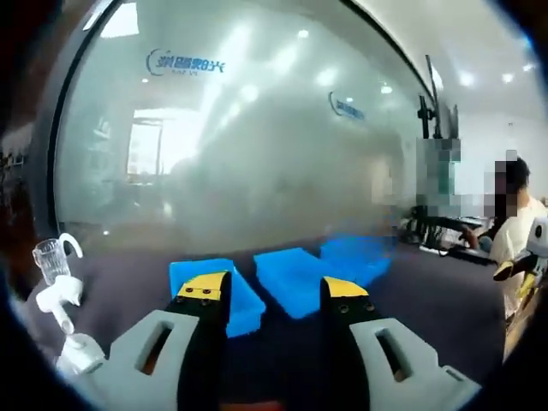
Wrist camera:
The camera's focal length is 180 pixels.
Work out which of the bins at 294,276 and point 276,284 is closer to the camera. That would be point 276,284.
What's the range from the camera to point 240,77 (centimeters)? Approximately 43.9 cm.
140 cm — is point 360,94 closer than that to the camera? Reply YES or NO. YES
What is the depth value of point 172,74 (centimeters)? The camera is 34.1 cm from point 172,74.
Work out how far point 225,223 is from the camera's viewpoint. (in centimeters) It's roughly 49.4 cm from the lens.
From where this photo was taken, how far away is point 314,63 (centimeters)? I'd estimate 55.9 cm.
